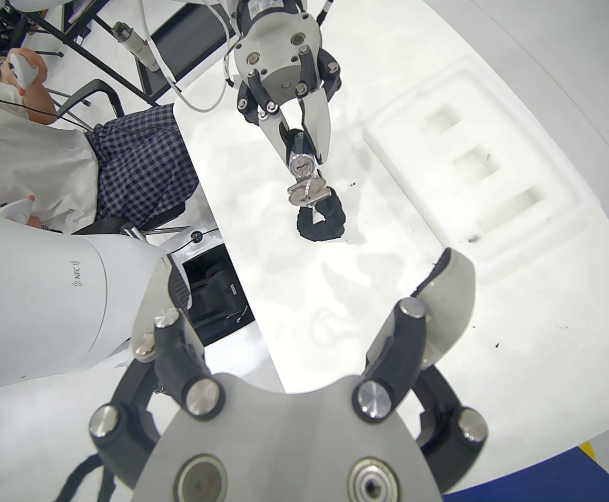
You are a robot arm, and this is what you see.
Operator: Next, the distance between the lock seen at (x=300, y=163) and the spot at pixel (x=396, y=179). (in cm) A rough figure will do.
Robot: 28 cm
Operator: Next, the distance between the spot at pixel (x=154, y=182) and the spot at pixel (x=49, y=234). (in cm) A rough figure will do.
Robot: 40 cm
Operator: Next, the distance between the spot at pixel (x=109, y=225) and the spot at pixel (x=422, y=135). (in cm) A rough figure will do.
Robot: 80 cm
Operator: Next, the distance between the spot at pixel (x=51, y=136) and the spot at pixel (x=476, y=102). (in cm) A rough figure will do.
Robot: 103 cm
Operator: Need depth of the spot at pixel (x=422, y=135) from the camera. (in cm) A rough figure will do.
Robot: 37 cm
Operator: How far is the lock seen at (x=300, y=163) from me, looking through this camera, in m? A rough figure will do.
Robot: 0.18 m
